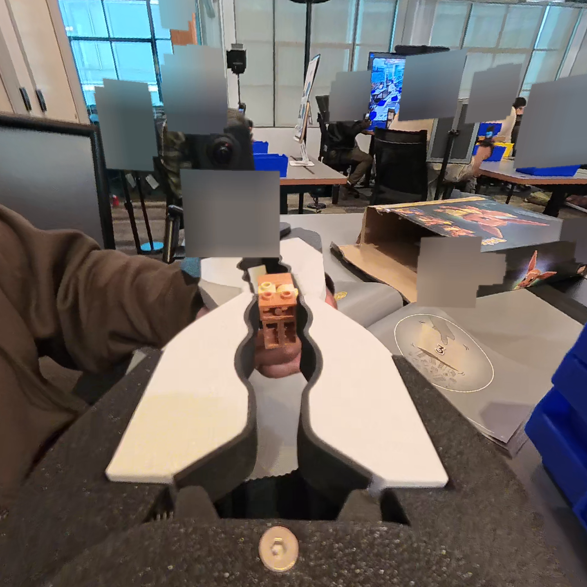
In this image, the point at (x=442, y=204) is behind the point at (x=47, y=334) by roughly 330 mm.
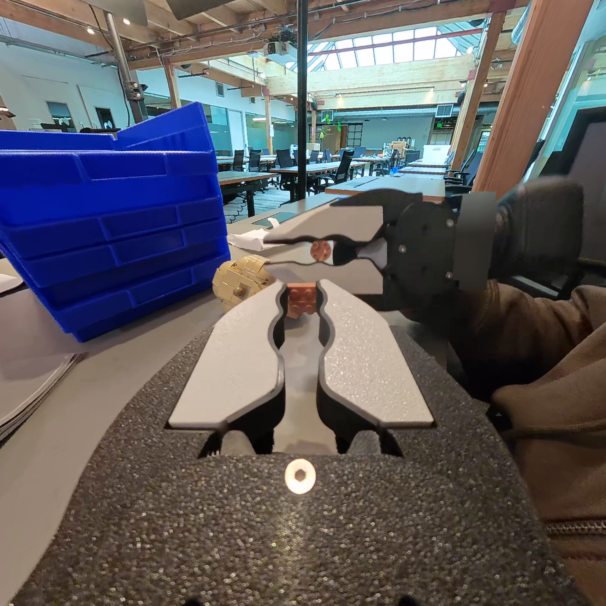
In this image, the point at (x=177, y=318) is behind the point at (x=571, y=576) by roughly 207 mm.
